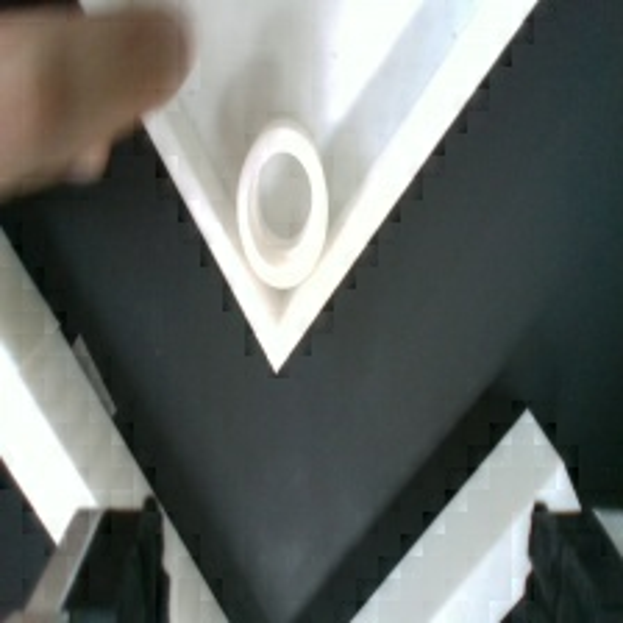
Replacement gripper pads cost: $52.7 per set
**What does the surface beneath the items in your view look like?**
A plain, dark grey surface

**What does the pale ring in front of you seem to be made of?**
It seems to be made of smooth white plastic.

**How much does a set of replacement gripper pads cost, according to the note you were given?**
$52.7 per set

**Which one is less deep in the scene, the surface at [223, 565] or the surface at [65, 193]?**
The surface at [65, 193].

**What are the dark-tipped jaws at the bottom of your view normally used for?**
They are normally used for gripping and holding objects.

